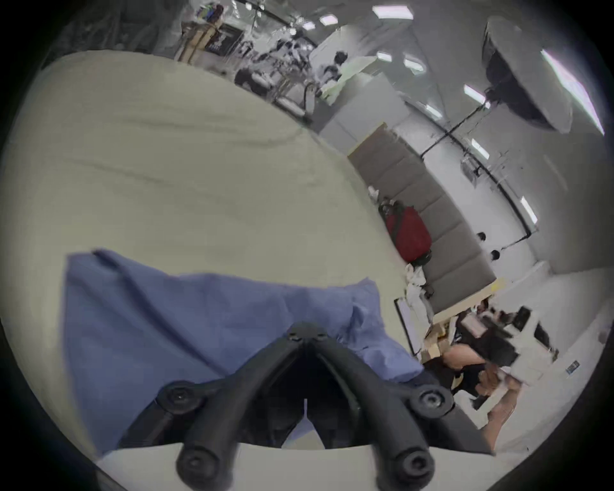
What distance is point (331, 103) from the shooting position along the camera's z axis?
105.51 inches

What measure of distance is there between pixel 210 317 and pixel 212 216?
0.382ft

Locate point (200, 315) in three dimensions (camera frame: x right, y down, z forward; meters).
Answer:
(-0.086, 0.055, 0.122)

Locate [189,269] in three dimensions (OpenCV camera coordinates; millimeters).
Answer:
(-108, 22, 144)

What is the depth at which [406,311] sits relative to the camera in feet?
1.446

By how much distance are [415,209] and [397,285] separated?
1.677ft

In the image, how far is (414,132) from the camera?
17.807ft

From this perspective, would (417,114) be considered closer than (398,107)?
No

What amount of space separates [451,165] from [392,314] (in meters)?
7.023

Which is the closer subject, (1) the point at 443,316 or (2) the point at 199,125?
(2) the point at 199,125

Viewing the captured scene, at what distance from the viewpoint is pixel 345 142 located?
115.59 inches

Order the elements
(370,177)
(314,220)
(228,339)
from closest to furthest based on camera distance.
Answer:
(228,339)
(314,220)
(370,177)

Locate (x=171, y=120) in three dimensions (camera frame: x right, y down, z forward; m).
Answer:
(-0.237, -0.220, 0.208)

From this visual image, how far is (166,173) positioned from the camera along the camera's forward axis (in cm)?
16.7

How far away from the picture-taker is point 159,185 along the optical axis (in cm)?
15.4

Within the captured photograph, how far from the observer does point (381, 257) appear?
0.524 meters

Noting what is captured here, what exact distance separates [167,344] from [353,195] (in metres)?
0.710

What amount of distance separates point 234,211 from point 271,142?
0.303 meters

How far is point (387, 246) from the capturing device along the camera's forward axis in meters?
0.633

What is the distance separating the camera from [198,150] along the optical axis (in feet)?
0.733

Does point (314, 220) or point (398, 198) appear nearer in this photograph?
point (314, 220)

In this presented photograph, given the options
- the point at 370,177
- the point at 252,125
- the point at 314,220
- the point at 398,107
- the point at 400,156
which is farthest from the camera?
the point at 398,107
